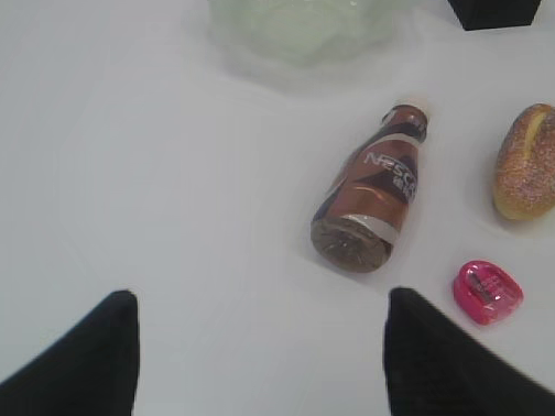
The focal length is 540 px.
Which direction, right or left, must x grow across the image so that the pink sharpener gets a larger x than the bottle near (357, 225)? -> Right
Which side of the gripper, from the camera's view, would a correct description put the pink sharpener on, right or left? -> Right
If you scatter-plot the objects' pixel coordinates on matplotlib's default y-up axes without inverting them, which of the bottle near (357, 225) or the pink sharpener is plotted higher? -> The pink sharpener
